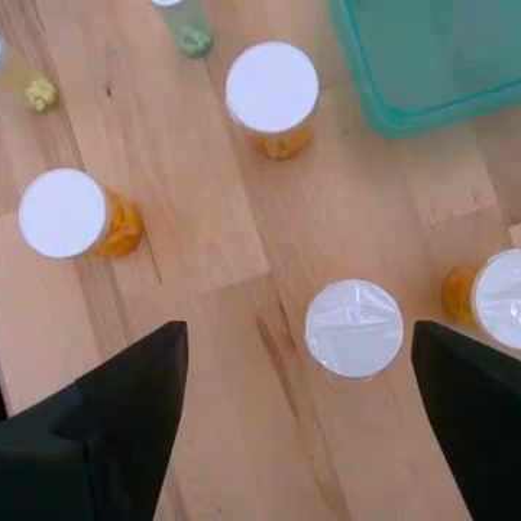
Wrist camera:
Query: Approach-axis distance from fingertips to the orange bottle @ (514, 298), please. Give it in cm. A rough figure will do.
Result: ~9cm.
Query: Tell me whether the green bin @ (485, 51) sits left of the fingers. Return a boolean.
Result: False
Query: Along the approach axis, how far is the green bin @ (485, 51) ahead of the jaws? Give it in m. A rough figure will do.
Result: ~0.21m.
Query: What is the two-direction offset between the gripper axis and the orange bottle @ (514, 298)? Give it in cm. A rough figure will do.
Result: 10cm to the right, 3cm down.
